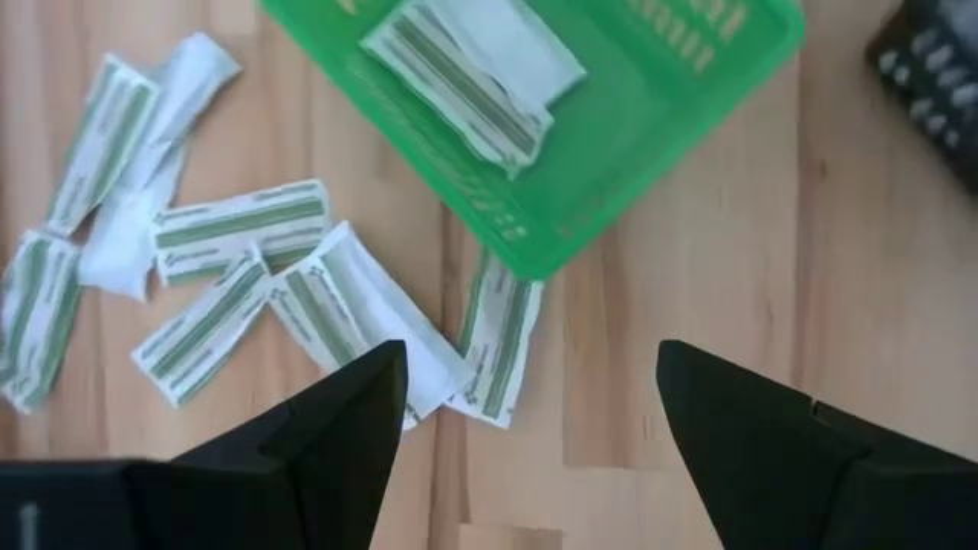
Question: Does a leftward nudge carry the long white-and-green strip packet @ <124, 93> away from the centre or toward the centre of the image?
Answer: Away from the centre

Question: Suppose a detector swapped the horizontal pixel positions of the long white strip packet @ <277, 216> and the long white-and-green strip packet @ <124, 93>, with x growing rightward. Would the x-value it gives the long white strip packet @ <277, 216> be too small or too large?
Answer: Too small

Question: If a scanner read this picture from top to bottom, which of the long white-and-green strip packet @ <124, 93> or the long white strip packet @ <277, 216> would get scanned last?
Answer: The long white strip packet

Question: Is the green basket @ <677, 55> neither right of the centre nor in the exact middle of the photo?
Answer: No

